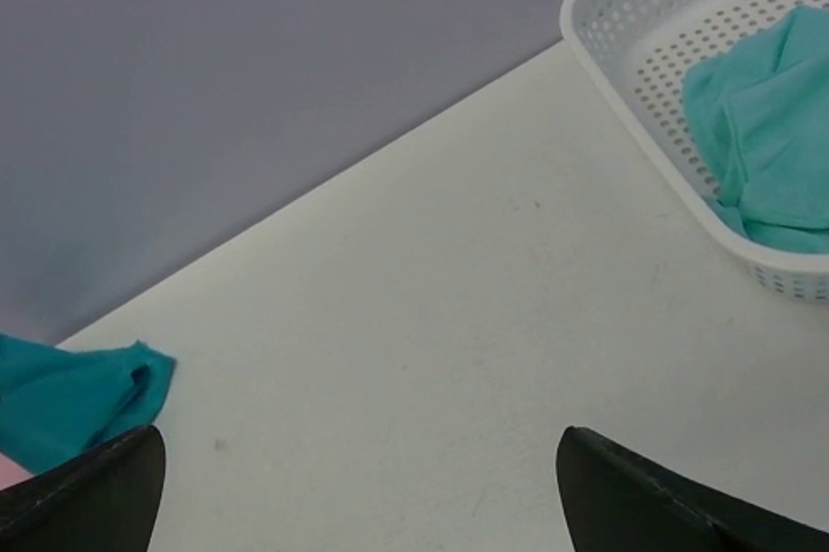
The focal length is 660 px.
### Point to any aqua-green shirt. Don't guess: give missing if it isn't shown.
(798, 134)

